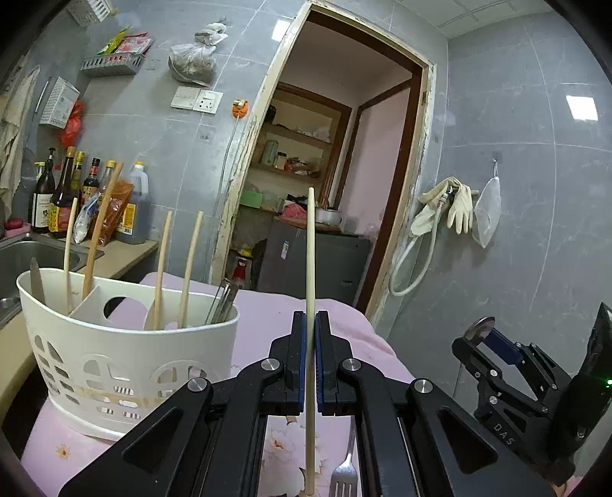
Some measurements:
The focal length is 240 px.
Looking at this photo, what's the depth of the point at (166,341), in mm? 111 mm, roughly.
In terms of depth, which comes first from the camera: the point at (336,417) or the point at (480,245)? I'd say the point at (336,417).
For my depth test, please say which of the point at (159,319) and the point at (192,106) is the farther object. The point at (192,106).
How far into the scene is the point at (275,221), counting from the camera, in mm? Approximately 1536 mm.
Is the camera more than 3100 mm away from the point at (393,141)? (yes/no) no
Find the real distance, not the image one, between the point at (159,319) and the point at (192,106). Answer in mm. 753 mm or so.
